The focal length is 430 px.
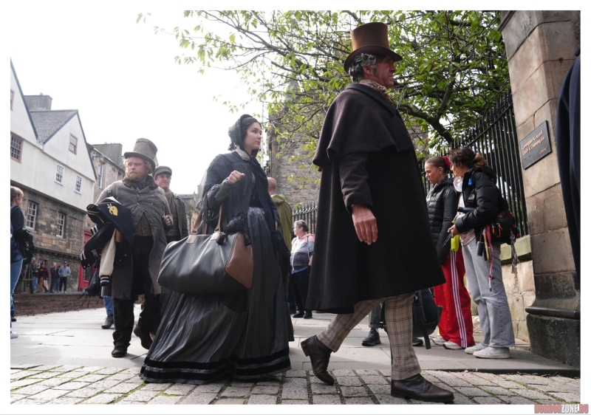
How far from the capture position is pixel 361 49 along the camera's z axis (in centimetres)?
296

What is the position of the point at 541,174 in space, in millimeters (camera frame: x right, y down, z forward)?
(2308, -308, 4062)

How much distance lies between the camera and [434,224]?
495cm

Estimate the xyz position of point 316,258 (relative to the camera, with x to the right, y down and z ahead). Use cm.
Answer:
(13, 33, 276)

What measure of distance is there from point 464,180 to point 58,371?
404 centimetres

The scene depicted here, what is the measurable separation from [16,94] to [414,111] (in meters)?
25.5

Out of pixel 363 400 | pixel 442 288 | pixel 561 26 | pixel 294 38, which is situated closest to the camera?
pixel 363 400

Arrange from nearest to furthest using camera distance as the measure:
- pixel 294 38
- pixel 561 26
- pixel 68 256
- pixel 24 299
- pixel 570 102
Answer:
pixel 570 102
pixel 561 26
pixel 294 38
pixel 24 299
pixel 68 256

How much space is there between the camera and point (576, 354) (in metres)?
3.44

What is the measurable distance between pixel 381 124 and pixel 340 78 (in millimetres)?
5607

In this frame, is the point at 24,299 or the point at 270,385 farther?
the point at 24,299

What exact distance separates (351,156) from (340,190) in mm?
266

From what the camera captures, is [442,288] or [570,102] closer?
[570,102]

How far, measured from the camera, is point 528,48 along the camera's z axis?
424cm

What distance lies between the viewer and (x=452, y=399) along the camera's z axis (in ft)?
7.82

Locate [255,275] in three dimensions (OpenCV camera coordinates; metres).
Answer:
(-0.30, 0.51, 3.26)

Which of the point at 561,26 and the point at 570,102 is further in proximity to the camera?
the point at 561,26

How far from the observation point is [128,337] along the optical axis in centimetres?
418

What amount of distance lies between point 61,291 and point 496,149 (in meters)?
29.9

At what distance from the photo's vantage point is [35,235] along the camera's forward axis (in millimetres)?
26953

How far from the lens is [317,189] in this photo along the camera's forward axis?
27438mm

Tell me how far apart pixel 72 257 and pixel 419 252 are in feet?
108

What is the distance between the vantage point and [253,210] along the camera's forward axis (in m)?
3.51
